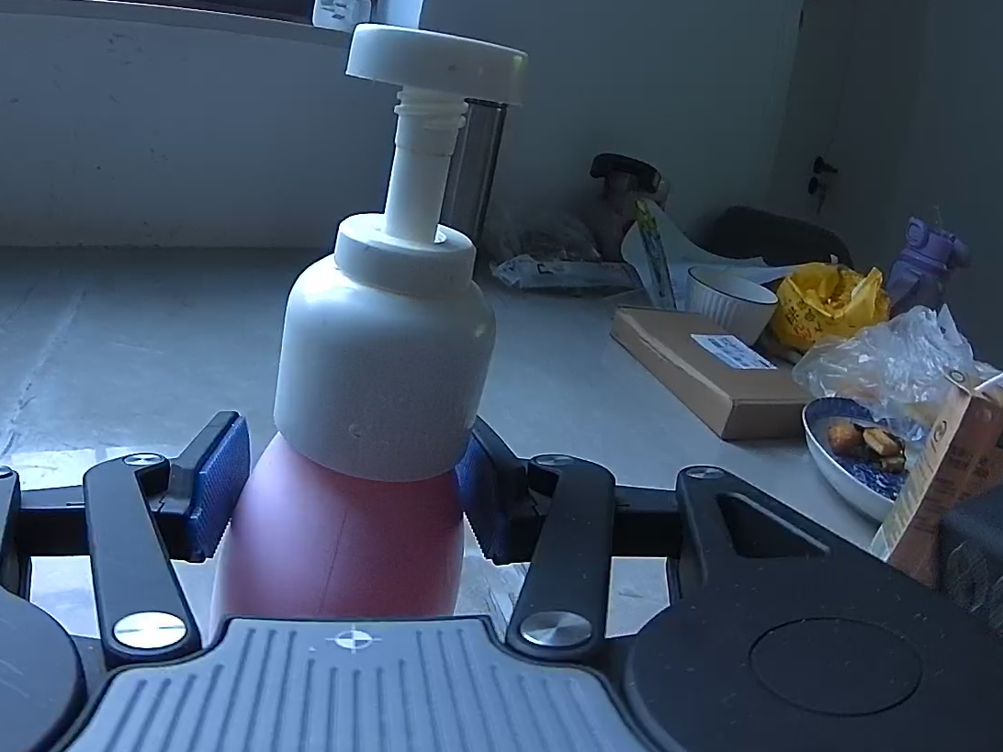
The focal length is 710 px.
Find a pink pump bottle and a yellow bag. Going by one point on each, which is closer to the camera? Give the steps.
Pink pump bottle: pixel (346, 519), depth ≈ 11.3 cm
Yellow bag: pixel (821, 298), depth ≈ 65.2 cm
Compare the depths: 11.3 < 65.2
Closer to the camera: pink pump bottle
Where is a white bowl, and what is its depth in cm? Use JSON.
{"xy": [734, 303], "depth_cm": 67.7}
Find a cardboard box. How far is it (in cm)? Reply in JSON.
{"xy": [719, 377], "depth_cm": 53.8}
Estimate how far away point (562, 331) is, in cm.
71.4
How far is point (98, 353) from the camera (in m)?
0.50
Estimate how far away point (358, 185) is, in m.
0.82
